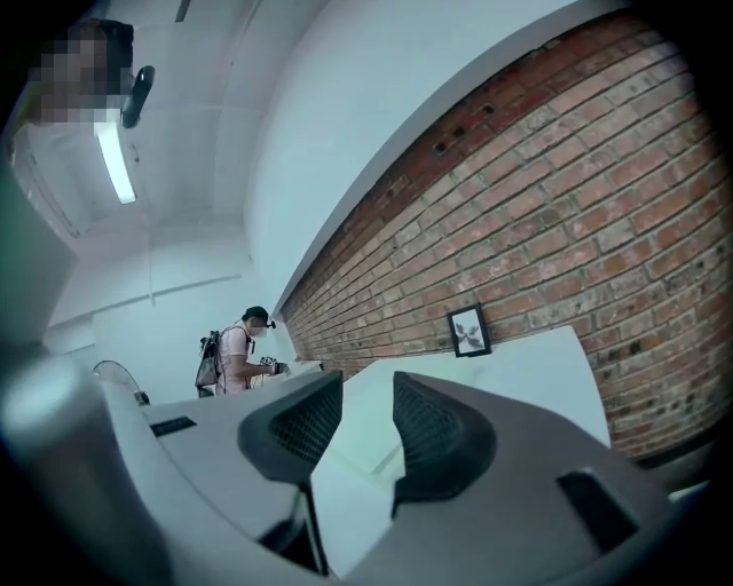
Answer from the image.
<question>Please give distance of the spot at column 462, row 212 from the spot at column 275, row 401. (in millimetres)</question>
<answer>576 mm</answer>
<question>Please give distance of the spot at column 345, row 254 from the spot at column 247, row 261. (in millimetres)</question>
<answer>2103 mm</answer>
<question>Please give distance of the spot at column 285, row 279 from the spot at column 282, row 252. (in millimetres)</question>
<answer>209 mm</answer>
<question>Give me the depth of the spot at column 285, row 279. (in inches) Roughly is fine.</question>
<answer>49 in</answer>
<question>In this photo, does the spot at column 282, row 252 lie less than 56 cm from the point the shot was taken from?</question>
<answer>no</answer>
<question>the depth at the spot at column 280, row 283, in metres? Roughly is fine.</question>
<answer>1.38 m</answer>
